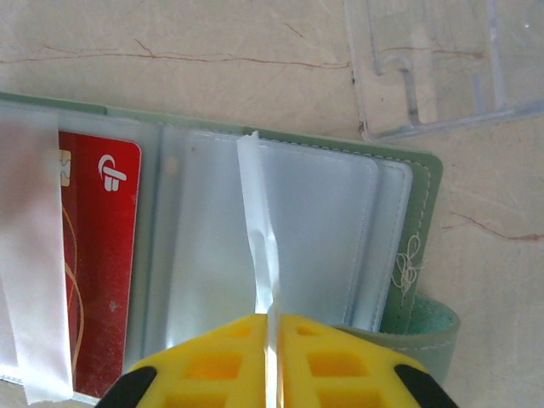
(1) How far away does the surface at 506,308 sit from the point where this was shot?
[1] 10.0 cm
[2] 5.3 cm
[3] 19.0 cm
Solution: 1
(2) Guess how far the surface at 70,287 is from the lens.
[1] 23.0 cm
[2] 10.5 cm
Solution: 2
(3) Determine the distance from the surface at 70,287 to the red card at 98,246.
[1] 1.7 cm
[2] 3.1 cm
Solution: 1
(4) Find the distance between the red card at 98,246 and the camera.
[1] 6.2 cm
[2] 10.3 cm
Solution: 2
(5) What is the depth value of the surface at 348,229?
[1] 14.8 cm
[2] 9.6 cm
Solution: 2
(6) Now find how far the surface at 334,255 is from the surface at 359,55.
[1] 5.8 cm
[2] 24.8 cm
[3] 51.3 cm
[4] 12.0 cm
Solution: 1
